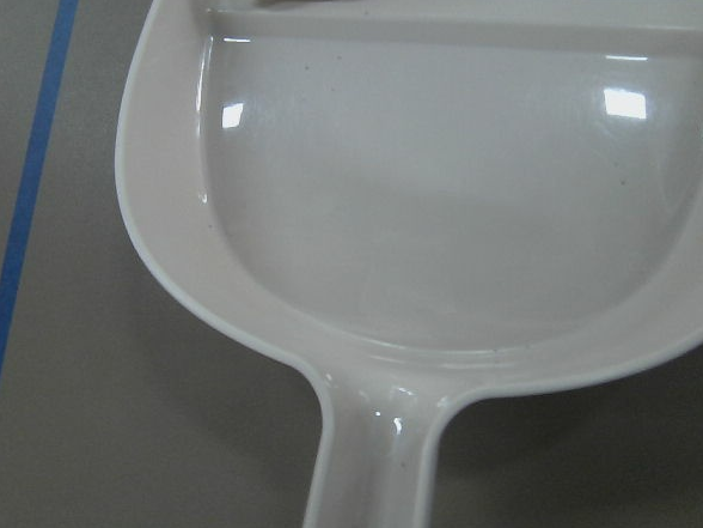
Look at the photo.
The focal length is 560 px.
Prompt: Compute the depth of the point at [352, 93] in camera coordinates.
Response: The point at [352, 93] sits about 235 mm away.

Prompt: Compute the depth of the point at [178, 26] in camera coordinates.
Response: The point at [178, 26] sits about 235 mm away.

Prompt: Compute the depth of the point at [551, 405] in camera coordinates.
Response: The point at [551, 405] sits about 200 mm away.

